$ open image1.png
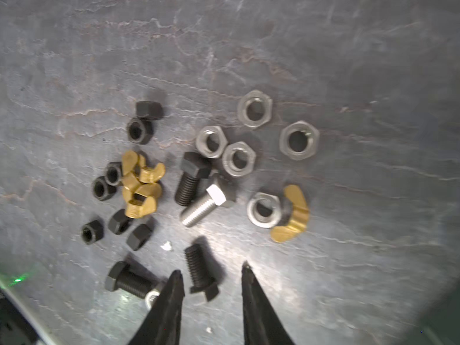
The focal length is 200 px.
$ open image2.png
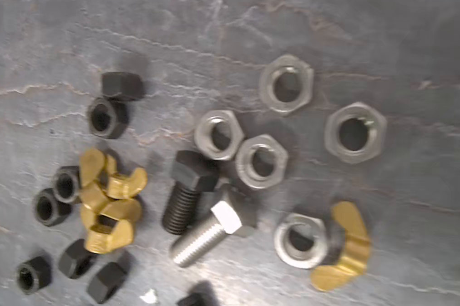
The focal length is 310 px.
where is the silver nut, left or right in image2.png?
right
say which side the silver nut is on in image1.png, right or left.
right
